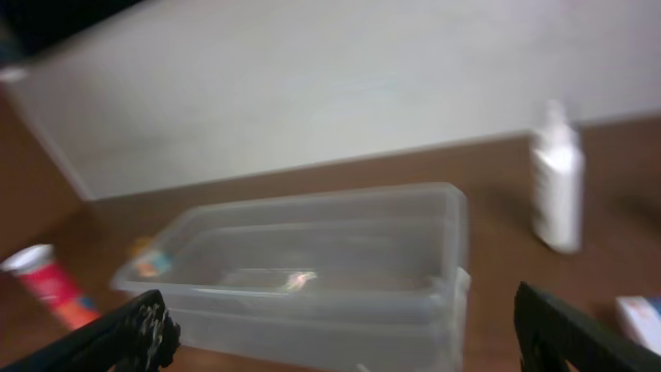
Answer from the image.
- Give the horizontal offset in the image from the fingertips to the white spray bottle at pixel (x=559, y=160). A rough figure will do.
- right by 19 centimeters
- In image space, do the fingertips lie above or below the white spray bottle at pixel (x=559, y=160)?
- below
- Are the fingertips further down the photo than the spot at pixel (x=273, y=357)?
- no
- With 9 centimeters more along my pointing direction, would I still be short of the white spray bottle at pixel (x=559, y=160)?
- yes
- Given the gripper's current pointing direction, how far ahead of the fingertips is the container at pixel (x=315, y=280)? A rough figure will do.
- 23 centimeters
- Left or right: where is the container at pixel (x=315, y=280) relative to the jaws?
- left
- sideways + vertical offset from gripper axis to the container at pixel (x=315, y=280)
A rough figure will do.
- left by 2 centimeters; down by 19 centimeters
